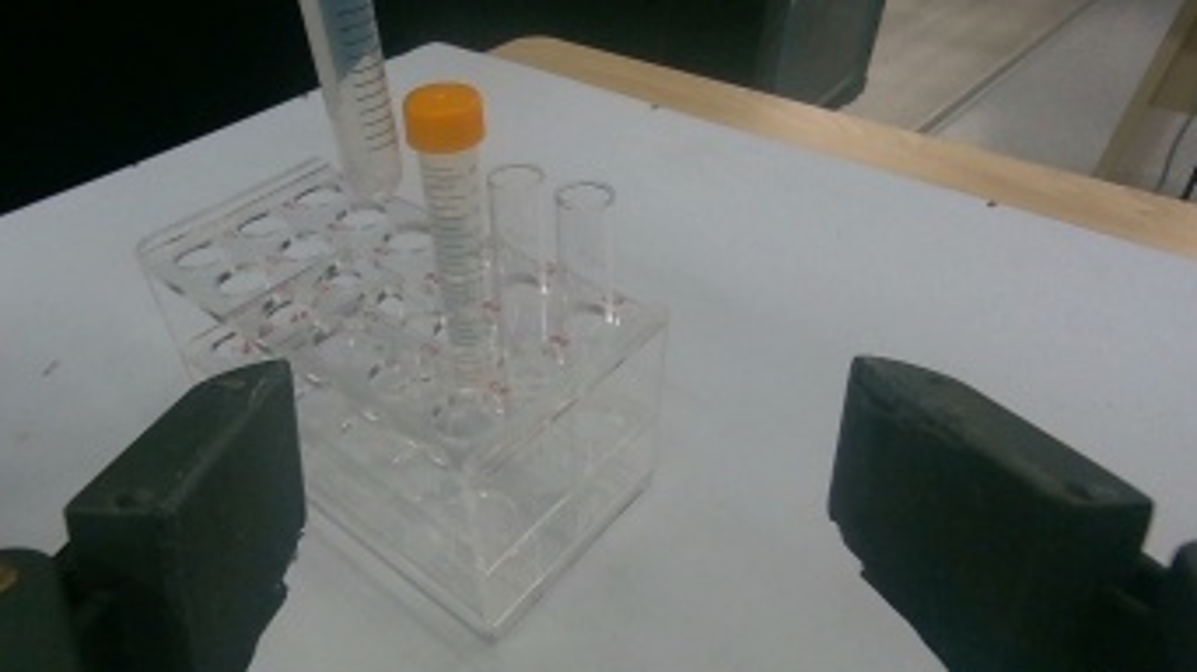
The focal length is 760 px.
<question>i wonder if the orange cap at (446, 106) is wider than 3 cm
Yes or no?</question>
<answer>No.</answer>
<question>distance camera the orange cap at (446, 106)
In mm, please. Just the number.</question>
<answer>194</answer>
